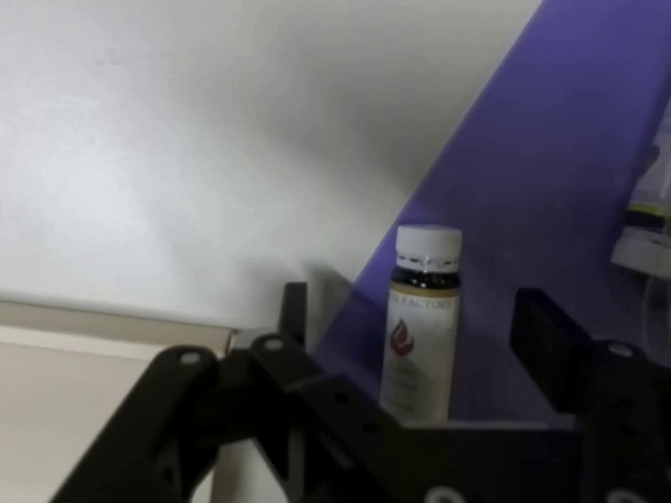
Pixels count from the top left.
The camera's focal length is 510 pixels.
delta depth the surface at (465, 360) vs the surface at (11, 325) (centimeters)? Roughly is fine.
roughly 3 centimetres
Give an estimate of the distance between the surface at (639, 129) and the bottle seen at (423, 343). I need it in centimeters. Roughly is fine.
roughly 11 centimetres
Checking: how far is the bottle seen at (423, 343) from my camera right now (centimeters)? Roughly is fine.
roughly 17 centimetres
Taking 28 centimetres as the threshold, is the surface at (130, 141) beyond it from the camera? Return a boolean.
false
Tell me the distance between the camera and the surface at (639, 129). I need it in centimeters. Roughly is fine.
roughly 19 centimetres
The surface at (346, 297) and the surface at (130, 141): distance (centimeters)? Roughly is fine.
roughly 9 centimetres
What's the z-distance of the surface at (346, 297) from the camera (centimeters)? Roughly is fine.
roughly 19 centimetres
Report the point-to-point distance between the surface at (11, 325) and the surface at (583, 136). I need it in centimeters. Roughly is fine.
roughly 21 centimetres
